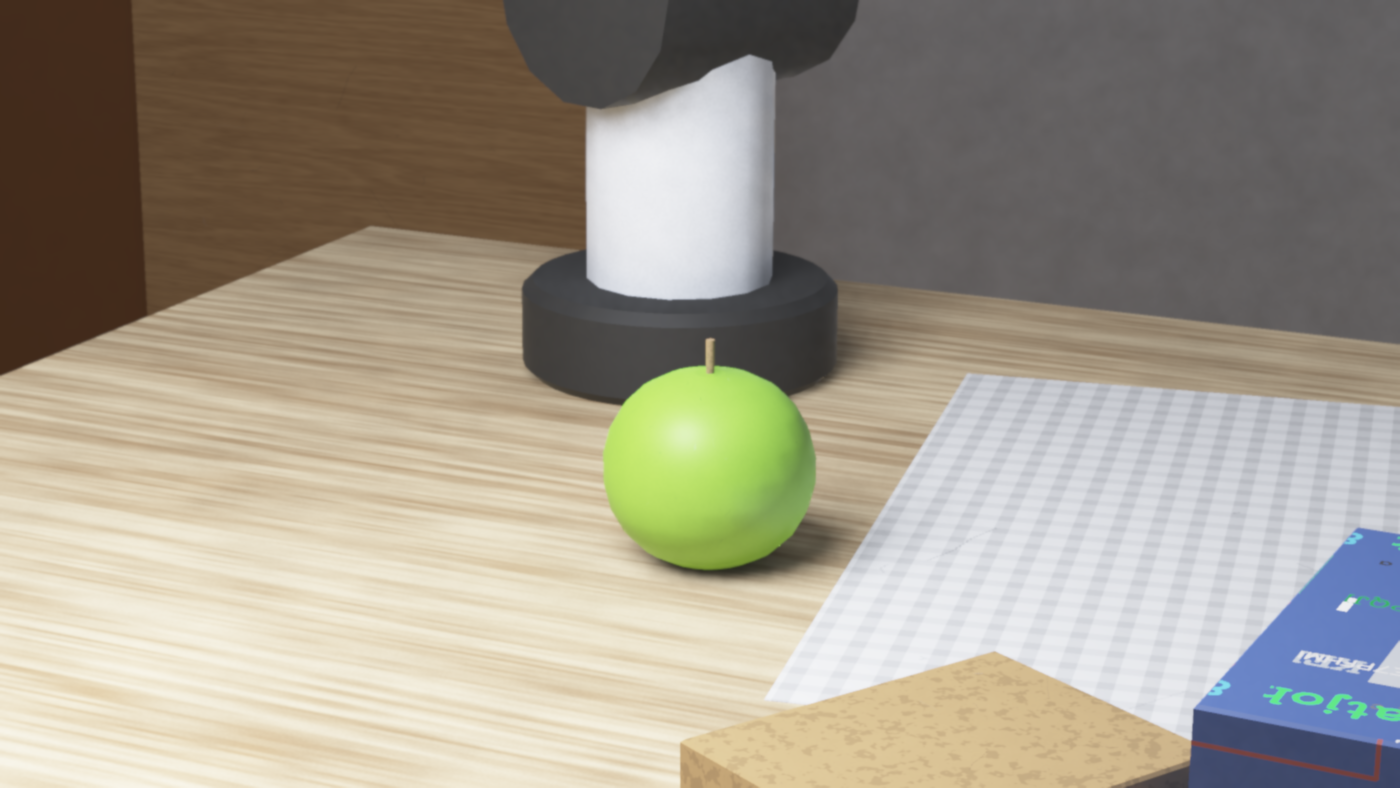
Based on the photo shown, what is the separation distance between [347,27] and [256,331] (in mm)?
1025

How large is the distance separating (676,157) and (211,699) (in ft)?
1.058

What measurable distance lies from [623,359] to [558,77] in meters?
0.102

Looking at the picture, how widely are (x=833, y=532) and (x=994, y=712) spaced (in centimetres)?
22.1

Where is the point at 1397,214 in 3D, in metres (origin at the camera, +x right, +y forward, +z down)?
(0.784, 3.190, -0.202)

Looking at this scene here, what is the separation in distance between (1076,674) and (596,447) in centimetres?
24.3

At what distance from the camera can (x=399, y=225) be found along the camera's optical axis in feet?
6.951

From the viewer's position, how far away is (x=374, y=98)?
6.887ft

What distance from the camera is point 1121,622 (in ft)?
2.652

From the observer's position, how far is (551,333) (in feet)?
3.335

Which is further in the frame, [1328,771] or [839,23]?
[839,23]

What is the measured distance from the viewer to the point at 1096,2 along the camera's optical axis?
3149mm

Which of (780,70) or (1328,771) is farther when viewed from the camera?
(780,70)

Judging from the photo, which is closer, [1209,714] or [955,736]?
[1209,714]

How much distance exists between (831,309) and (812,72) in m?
2.191

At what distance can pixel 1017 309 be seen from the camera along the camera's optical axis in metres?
1.141

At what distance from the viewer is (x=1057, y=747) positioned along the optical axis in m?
0.645

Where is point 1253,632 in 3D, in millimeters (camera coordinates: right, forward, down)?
(156, 802, 67)

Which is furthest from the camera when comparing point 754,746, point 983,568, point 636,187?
point 636,187

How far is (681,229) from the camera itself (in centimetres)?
100.8

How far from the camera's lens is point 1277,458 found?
37.61 inches

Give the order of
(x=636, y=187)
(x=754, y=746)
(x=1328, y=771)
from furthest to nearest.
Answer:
(x=636, y=187) > (x=754, y=746) > (x=1328, y=771)

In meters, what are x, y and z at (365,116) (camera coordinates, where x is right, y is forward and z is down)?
(-0.248, 2.106, -0.206)
